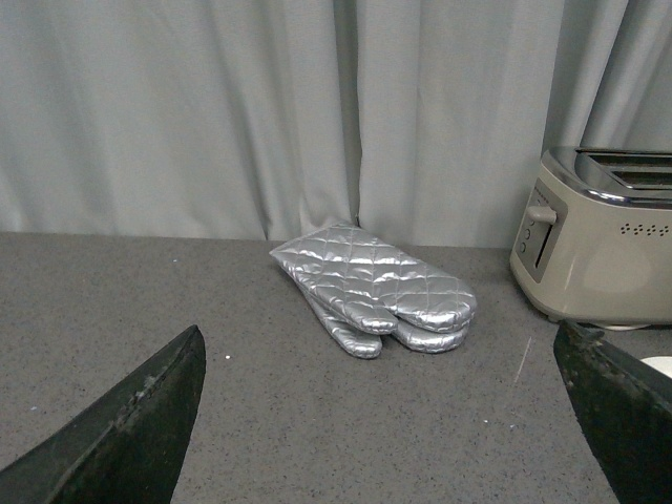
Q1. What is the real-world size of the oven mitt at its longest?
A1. 28.4 centimetres

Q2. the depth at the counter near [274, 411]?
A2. 41.6 centimetres

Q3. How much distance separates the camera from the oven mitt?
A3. 52.9 centimetres

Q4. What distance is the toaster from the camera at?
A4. 45.5 centimetres

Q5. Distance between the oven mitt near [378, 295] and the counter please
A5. 19.2 centimetres

